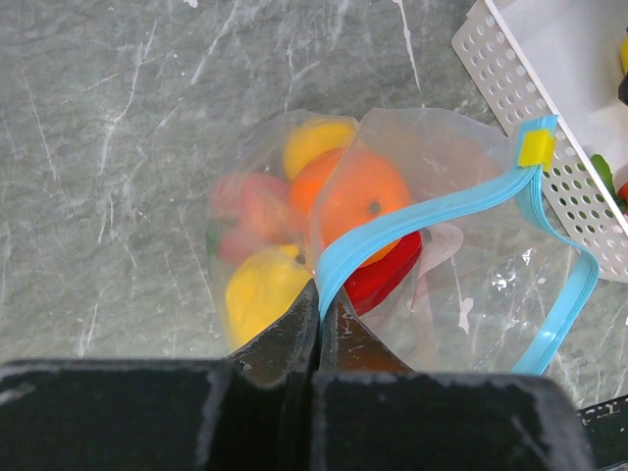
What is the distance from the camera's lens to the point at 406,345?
381 millimetres

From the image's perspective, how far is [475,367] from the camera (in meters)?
0.383

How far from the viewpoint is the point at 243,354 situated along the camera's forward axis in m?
0.084

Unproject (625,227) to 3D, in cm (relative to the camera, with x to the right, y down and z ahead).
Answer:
(23.9, -0.6, 30.5)

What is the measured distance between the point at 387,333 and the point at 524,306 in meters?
0.138

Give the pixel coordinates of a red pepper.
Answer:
[384, 277]

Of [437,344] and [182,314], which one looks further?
[437,344]

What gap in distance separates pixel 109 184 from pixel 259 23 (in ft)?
0.603

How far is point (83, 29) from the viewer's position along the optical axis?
351 mm

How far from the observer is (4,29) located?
1.133 ft

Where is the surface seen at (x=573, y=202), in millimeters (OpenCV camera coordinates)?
(224, -28, 348)

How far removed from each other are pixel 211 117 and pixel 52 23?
14.0 cm

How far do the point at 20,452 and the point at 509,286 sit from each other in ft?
1.372

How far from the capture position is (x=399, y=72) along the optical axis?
0.376 meters

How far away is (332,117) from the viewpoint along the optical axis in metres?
0.358

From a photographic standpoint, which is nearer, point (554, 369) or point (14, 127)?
point (14, 127)

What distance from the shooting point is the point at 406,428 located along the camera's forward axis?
31 mm

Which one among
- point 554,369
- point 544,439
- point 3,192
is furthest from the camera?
point 554,369
